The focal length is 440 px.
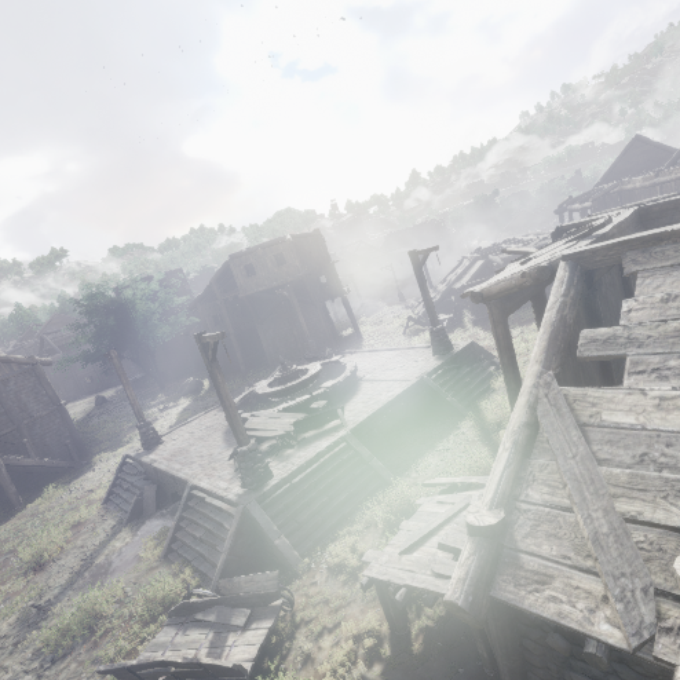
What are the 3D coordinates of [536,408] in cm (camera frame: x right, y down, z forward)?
(309, 106, 677)

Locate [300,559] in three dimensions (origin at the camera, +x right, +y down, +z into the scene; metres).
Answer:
(-0.95, 5.56, 11.73)

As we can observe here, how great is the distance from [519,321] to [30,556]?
25198mm

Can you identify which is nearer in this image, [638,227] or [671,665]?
[671,665]

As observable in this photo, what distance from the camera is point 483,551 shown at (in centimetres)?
581

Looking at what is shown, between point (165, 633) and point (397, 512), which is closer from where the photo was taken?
point (165, 633)

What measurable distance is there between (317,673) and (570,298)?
332 inches

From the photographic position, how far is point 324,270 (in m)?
35.2

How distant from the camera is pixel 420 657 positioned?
8.02 m

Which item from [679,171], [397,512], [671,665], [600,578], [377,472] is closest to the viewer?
[671,665]

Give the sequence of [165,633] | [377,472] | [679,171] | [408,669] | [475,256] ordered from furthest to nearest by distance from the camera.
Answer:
[475,256], [679,171], [377,472], [165,633], [408,669]

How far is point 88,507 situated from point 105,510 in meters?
1.06

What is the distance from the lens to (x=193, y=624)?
10288mm

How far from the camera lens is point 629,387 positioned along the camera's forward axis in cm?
596

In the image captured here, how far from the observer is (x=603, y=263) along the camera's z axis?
7.88m

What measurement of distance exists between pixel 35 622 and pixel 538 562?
15.0 meters

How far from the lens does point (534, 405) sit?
22.3ft

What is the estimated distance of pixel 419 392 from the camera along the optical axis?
1706 cm

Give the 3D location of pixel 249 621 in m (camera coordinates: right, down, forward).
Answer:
(-1.81, 5.75, 9.62)

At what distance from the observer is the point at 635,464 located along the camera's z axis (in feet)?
17.4

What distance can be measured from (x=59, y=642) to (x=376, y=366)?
14113mm

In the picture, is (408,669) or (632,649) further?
(408,669)

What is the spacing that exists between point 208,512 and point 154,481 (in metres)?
6.54
